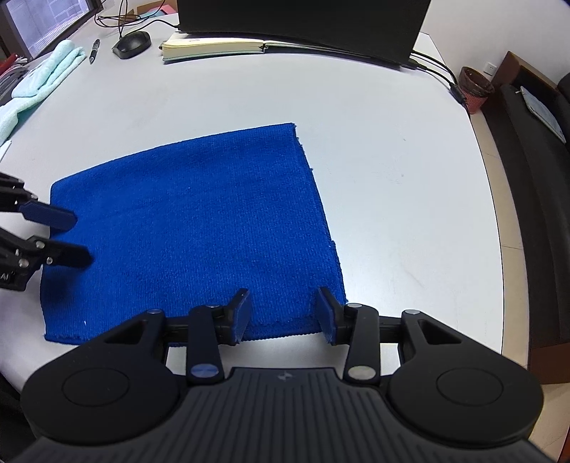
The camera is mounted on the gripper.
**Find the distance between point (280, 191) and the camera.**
Depth: 19.9 cm.

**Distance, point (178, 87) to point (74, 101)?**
Looks like 20.0 cm.

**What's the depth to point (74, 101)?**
About 27.8 cm from the camera.

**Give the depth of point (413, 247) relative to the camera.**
18.5 cm, roughly.

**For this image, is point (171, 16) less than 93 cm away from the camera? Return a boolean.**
True

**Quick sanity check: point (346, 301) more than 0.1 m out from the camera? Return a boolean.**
True

